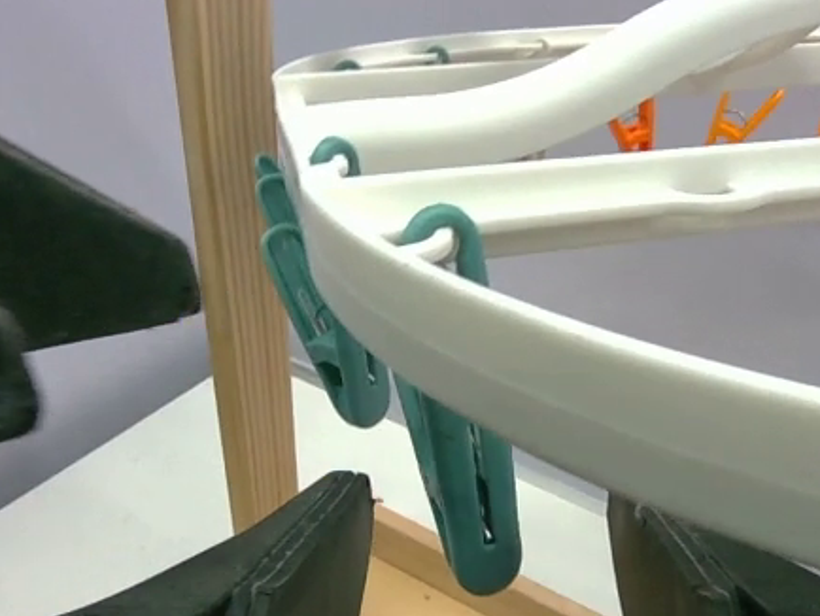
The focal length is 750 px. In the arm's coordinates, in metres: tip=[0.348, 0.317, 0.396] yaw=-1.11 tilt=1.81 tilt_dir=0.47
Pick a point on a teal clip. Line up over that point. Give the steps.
Teal clip: at (465, 462)
Where the gripper would land: (478, 476)
Error right in the picture ≈ -0.004 m
Error up in the picture ≈ -0.018 m
Picture right, in the arm's axes = (cos(yaw), sin(yaw)) = (cos(-1.11), sin(-1.11)) = (0.445, -0.896)
Picture up, in the arm's axes = (-sin(yaw), cos(yaw)) = (0.896, 0.445)
Move = error right × picture right + error up × picture up = -0.004 × (0.445, -0.896) + (-0.018) × (0.896, 0.445) = (-0.018, -0.004) m
Target = tip + move = (0.348, 0.317) + (-0.018, -0.004) = (0.330, 0.313) m
Distance to move = √((-0.018)² + (-0.004)²) = 0.018 m
Already lined up (within 0.02 m)? 0.018 < 0.02, so yes
